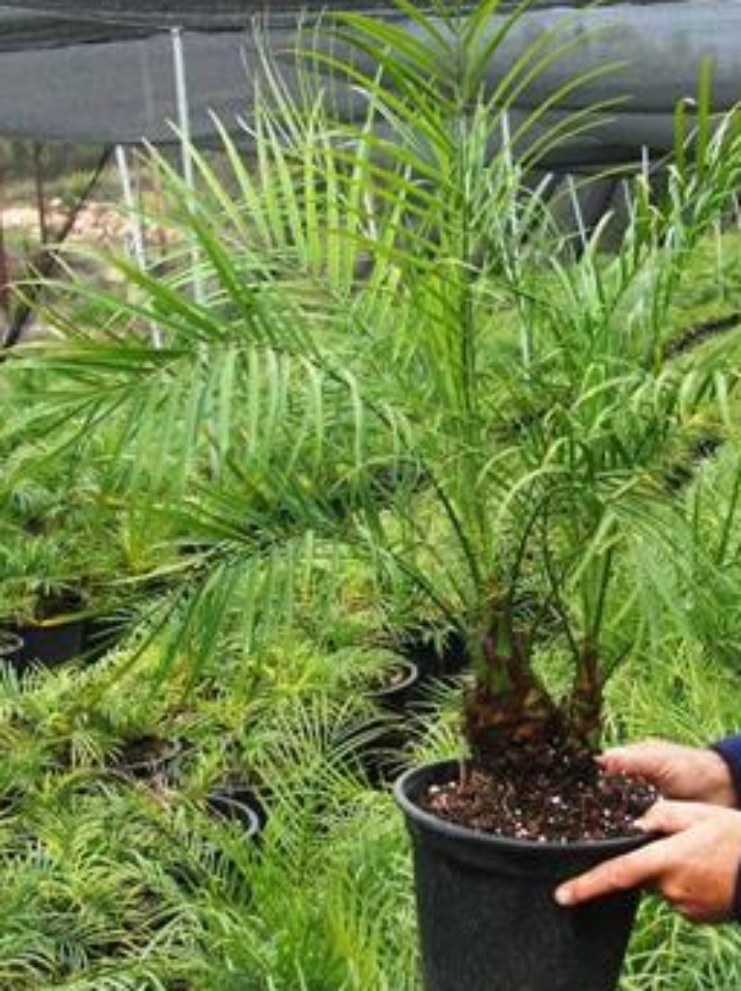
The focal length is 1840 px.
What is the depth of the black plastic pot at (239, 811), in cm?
369.6
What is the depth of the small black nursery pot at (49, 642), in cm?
542.6
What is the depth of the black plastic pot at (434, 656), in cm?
502.7
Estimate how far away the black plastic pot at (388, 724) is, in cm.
439.6
